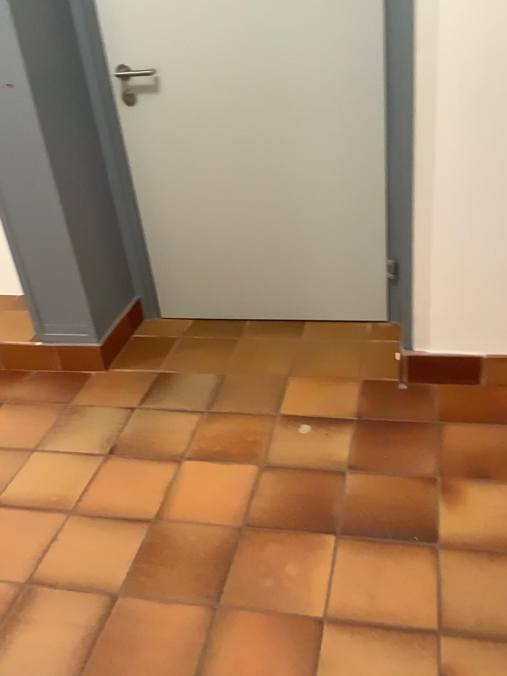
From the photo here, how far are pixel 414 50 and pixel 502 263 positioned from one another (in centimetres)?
68

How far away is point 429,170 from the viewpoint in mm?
1933

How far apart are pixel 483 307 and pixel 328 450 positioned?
26.5 inches

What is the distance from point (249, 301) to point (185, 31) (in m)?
1.03

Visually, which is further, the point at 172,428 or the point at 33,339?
the point at 33,339

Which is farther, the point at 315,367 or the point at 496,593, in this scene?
the point at 315,367

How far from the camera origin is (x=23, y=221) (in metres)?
2.36

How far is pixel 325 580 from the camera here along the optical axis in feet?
5.39

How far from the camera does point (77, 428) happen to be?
7.50 feet

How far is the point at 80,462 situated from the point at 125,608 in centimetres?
60

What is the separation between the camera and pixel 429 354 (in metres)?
2.27

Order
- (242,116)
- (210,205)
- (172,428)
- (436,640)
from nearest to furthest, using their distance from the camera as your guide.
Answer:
(436,640) → (172,428) → (242,116) → (210,205)

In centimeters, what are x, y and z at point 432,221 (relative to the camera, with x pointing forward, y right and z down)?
(202, 54, -35)

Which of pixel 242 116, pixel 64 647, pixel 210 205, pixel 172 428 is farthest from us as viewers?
pixel 210 205

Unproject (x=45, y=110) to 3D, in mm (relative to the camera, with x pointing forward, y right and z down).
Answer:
(2169, -665, -728)

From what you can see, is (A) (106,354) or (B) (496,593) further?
(A) (106,354)

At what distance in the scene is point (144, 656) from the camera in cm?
152

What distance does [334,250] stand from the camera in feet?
8.43

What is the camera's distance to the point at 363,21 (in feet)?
7.01

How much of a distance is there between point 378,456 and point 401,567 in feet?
1.37

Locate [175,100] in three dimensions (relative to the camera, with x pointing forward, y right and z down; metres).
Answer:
(2.41, -0.28, -0.85)

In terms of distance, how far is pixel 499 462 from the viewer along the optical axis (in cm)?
192

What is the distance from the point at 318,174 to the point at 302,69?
363mm
